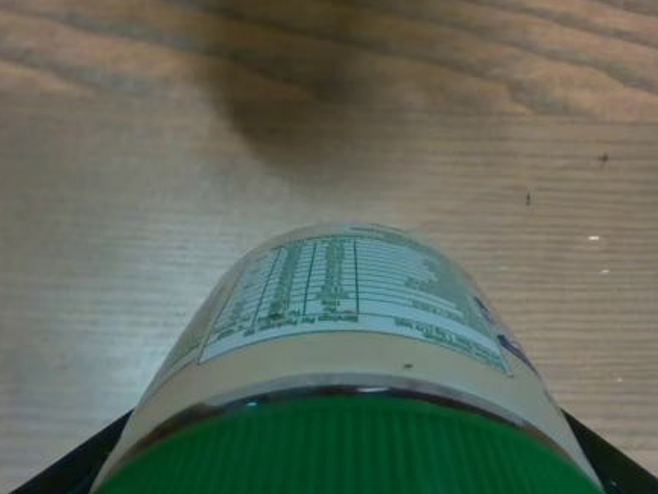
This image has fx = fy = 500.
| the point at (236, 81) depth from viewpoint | 0.186 m |
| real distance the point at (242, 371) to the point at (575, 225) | 0.197 m |
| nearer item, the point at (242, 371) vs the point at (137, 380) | The point at (242, 371) |
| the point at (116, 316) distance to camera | 0.200 m |
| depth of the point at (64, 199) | 0.188 m |
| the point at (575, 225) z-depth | 0.217 m |
